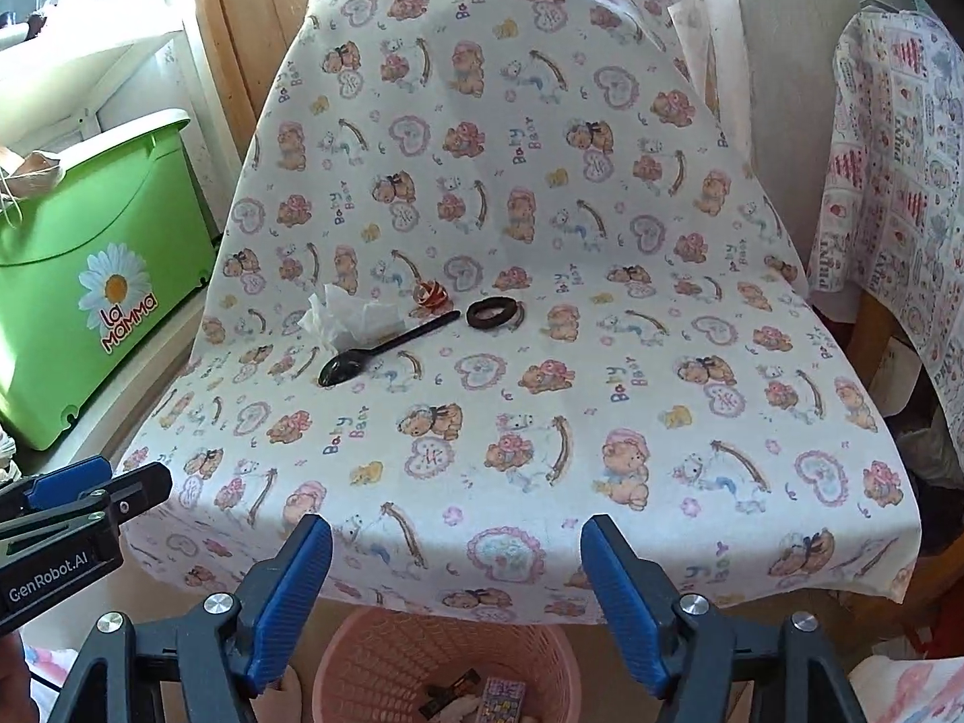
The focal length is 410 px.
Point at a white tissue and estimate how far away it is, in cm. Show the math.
Location: (343, 322)
Edges: (342, 350), (360, 298)
Size in pixels = √((360 - 342)² + (350 - 298)²) = 55 px
Actual size ≈ 4.1 cm
Depth = focal length × actual size / size in pixels = 410 × 4.1 / 55 = 30.6 cm
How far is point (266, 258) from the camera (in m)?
0.348
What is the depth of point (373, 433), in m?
0.238
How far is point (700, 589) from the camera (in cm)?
14.9
